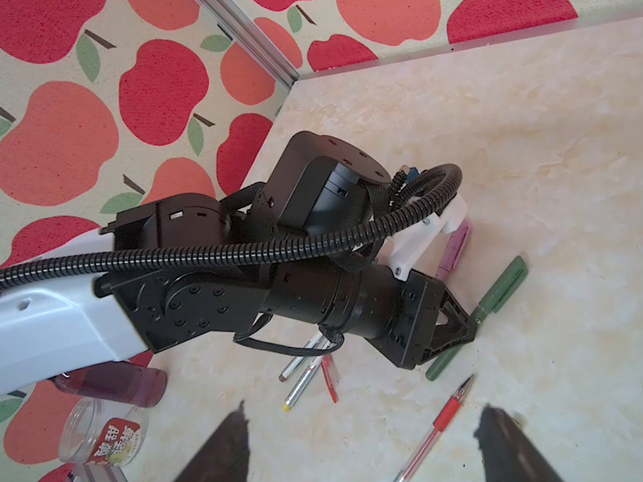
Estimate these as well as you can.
**Question:** Does the dark green pen lie closer than 18 cm to the tips of the claw? Reply YES or NO.
**Answer:** NO

